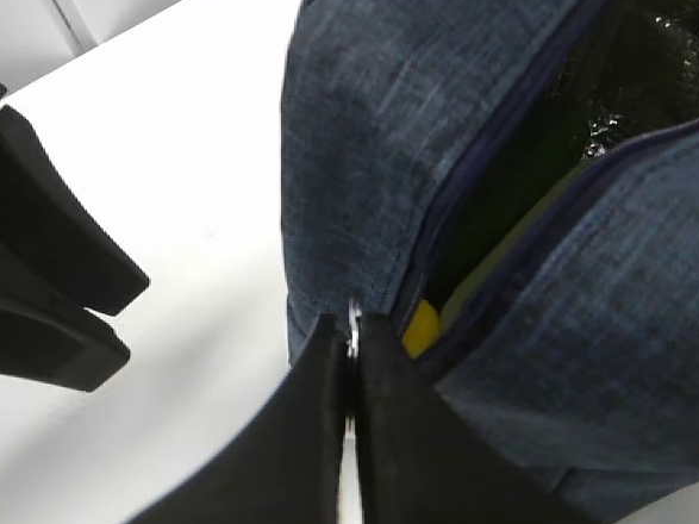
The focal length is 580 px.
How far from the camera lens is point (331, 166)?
0.414 ft

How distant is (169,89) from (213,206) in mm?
189

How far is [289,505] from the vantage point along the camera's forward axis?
6.2 centimetres

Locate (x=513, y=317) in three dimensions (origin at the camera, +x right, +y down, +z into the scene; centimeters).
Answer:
(2.9, 1.0, 10.5)

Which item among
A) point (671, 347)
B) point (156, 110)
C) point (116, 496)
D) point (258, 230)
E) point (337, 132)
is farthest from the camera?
point (156, 110)

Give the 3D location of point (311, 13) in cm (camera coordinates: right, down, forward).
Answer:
(-0.8, -5.1, 11.9)

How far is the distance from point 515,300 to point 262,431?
0.165 feet

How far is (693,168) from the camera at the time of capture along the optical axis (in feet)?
0.338

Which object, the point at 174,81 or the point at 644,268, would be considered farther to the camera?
the point at 174,81

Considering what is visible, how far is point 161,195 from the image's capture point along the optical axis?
424 millimetres

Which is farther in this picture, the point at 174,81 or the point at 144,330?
the point at 174,81

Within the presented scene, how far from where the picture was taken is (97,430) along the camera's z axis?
0.303 m

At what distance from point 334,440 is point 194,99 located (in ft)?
1.576

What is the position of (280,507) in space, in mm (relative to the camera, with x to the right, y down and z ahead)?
(-7, 25, 62)

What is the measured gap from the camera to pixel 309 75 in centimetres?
11.9

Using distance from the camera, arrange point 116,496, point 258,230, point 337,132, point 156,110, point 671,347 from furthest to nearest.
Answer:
1. point 156,110
2. point 258,230
3. point 116,496
4. point 337,132
5. point 671,347

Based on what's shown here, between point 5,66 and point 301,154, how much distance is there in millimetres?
602

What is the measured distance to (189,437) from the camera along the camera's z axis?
0.288 meters

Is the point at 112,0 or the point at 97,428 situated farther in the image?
the point at 112,0

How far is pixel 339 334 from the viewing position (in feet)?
0.350

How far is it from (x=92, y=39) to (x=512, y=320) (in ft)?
2.146

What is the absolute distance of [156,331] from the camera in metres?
0.338
